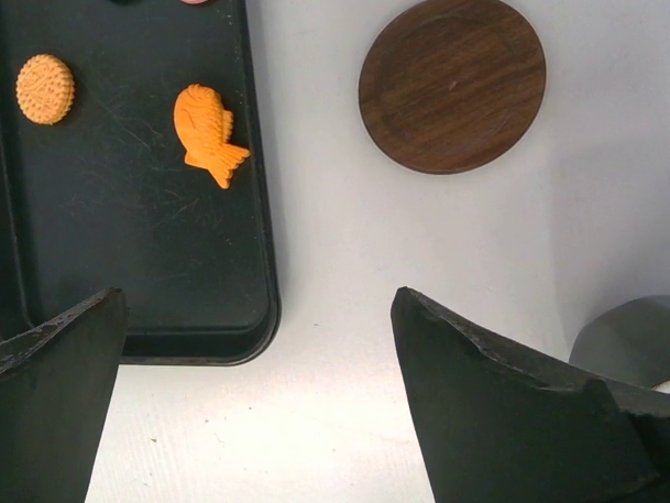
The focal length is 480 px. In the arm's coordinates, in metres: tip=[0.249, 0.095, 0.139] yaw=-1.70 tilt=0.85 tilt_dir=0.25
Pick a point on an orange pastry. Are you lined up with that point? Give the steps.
Orange pastry: pixel (204, 121)
Going straight down, the gripper lands at: (350, 246)
Error right in the image: about -0.085 m
Error up in the image: about 0.072 m
Image right, in the arm's axes = (cos(yaw), sin(yaw)) = (cos(-1.70), sin(-1.70)) = (-0.129, -0.992)
Image up, in the arm's axes = (-sin(yaw), cos(yaw)) = (0.992, -0.129)
Move = error right * image right + error up * image up = -0.085 * (-0.129, -0.992) + 0.072 * (0.992, -0.129) = (0.082, 0.075) m
Goal = tip + move = (0.249, 0.095) + (0.082, 0.075) = (0.331, 0.170) m
Distance to move = sqrt(0.082^2 + 0.075^2) = 0.111 m
Lined up (within 0.02 m)? 0.111 >= 0.02, so no
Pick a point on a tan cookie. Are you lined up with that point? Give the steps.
Tan cookie: pixel (45, 88)
Going straight down, the gripper lands at: (350, 246)
Error right in the image: about -0.215 m
Error up in the image: about 0.102 m
Image right, in the arm's axes = (cos(yaw), sin(yaw)) = (cos(-1.70), sin(-1.70)) = (-0.129, -0.992)
Image up, in the arm's axes = (-sin(yaw), cos(yaw)) = (0.992, -0.129)
Move = error right * image right + error up * image up = -0.215 * (-0.129, -0.992) + 0.102 * (0.992, -0.129) = (0.129, 0.200) m
Goal = tip + move = (0.249, 0.095) + (0.129, 0.200) = (0.378, 0.295) m
Distance to move = sqrt(0.129^2 + 0.200^2) = 0.238 m
Lined up (within 0.02 m)? 0.238 >= 0.02, so no
